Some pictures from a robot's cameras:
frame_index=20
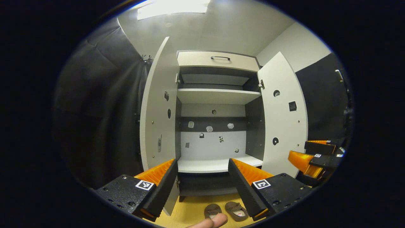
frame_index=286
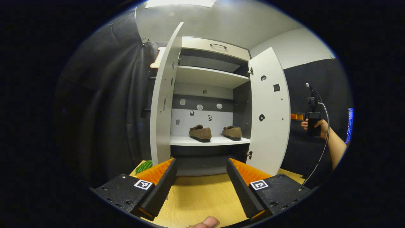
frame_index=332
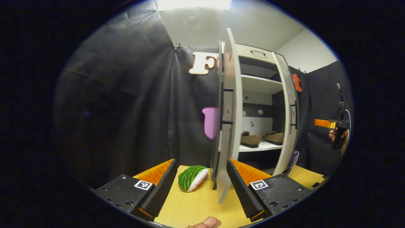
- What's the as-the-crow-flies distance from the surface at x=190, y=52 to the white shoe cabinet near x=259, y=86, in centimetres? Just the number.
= 72.4
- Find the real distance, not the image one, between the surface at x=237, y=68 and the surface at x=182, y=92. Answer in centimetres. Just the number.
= 63.8
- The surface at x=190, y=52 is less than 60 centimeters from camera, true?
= no
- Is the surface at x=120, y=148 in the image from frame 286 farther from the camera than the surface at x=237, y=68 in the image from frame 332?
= yes
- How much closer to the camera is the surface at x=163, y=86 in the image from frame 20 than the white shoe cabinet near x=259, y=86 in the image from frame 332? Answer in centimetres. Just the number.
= 29.7
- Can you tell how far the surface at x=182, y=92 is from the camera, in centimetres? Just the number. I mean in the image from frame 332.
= 81.4
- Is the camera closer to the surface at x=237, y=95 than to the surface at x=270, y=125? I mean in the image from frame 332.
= yes
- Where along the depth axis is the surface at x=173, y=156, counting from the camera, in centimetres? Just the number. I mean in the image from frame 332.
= 76.1
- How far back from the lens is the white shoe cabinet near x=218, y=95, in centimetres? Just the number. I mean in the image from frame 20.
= 55.4
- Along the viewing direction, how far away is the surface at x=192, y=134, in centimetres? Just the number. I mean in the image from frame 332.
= 81.5
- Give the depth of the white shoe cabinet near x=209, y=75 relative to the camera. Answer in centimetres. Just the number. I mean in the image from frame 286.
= 59.9
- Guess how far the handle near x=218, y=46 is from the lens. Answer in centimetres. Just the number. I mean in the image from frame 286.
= 52.9
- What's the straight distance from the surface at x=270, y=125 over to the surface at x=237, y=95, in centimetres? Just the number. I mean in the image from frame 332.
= 69.9
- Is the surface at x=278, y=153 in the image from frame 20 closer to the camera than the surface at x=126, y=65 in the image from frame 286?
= yes
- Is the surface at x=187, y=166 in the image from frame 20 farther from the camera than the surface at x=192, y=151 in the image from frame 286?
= no
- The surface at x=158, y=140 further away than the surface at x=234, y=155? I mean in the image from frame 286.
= no
